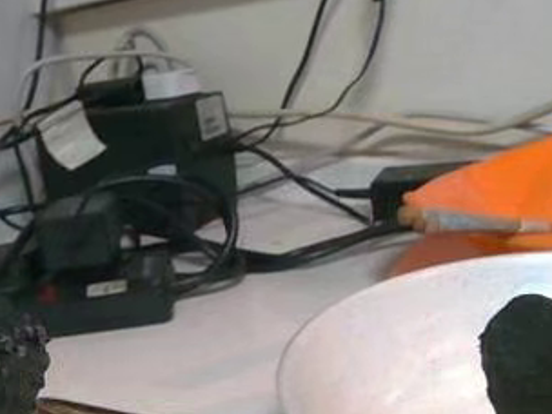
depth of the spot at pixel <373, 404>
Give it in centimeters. 22.0 centimeters.
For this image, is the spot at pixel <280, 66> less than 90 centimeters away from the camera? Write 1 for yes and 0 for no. 1
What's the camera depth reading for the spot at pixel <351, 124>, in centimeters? 65.4 centimeters.
